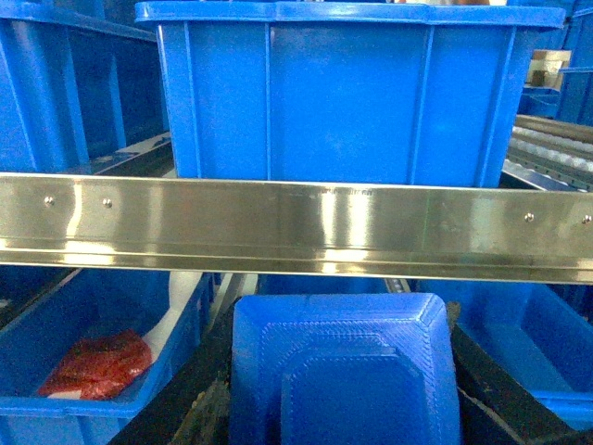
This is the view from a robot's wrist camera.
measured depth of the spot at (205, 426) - 7.0 centimetres
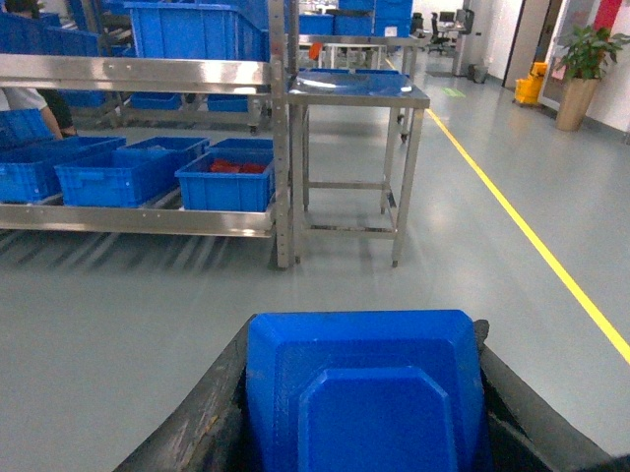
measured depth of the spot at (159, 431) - 6.3 centimetres
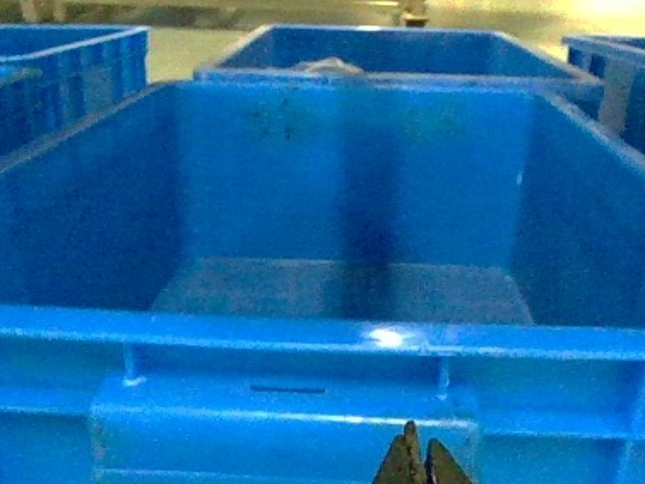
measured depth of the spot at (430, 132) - 57.1 centimetres
